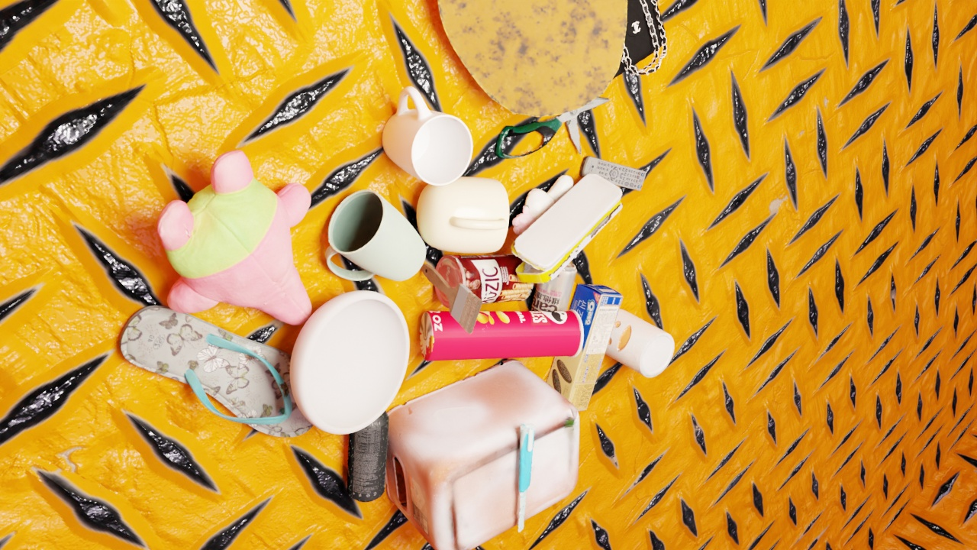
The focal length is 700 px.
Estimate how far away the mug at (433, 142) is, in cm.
81.7
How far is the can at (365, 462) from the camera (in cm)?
95.6
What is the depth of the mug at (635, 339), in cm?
116.6
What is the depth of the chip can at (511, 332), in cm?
97.6
